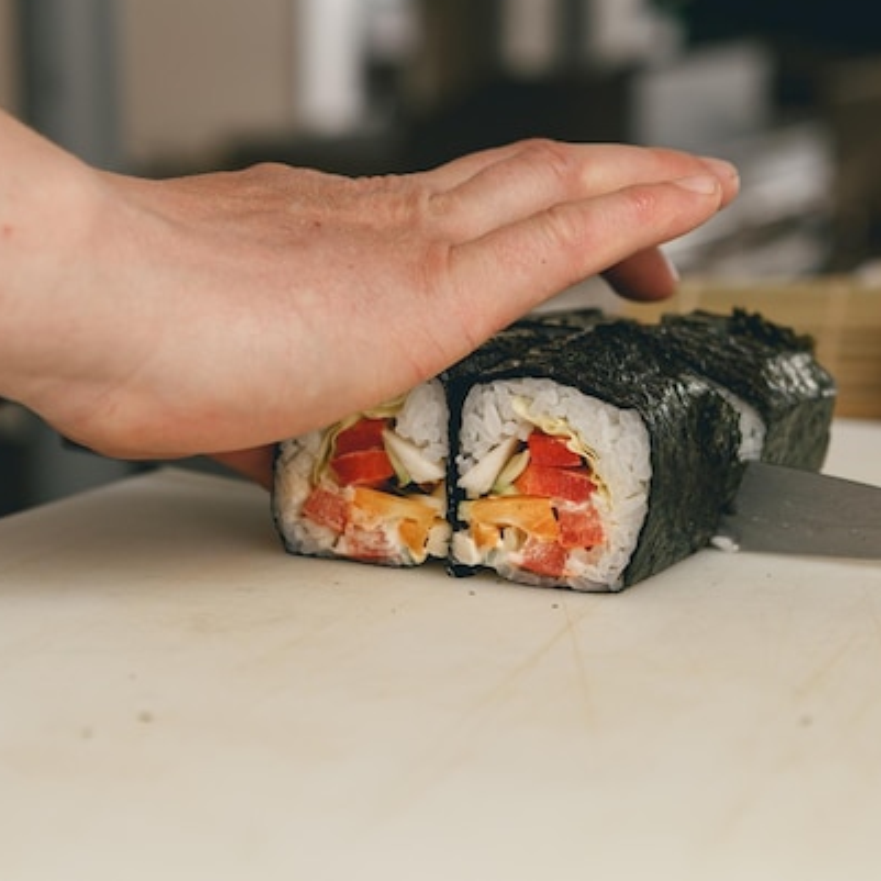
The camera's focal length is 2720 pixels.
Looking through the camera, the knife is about 63.5 cm away.
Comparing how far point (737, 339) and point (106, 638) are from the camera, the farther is point (737, 339).
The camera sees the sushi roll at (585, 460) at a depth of 61.1 cm.
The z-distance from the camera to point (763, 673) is 56.4 cm.
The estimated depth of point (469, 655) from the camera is 57.3 cm.
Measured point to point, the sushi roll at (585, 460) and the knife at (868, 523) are 7.2 cm apart.
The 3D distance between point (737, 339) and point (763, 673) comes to 13.4 cm.
